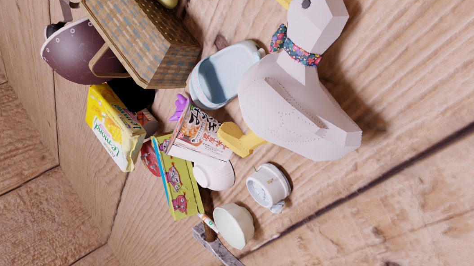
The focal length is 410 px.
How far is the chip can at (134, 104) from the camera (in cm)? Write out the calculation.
Opposite edges: (114, 78), (153, 134)
Physical size parallel to the image plane ~ 20.2 cm
Size in the image = sqrt((153 - 114)**2 + (134 - 78)**2) = 68 px
Depth = focal length * physical size / size in the image = 410 * 20.2 / 68 = 121.8 cm
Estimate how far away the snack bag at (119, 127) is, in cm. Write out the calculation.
Opposite edges: (88, 90), (138, 156)
Physical size parallel to the image plane ~ 23.2 cm
Size in the image = sqrt((138 - 88)**2 + (156 - 90)**2) = 83 px
Depth = focal length * physical size / size in the image = 410 * 23.2 / 83 = 114.6 cm
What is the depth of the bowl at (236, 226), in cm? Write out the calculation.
Opposite edges: (234, 202), (234, 248)
Physical size parallel to the image plane ~ 11.1 cm
Size in the image = 248 - 202 = 46 px
Depth = focal length * physical size / size in the image = 410 * 11.1 / 46 = 98.9 cm
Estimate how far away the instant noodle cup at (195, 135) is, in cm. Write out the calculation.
Opposite edges: (175, 127), (232, 153)
Physical size parallel to the image plane ~ 13.3 cm
Size in the image = sqrt((232 - 175)**2 + (153 - 127)**2) = 63 px
Depth = focal length * physical size / size in the image = 410 * 13.3 / 63 = 86.6 cm
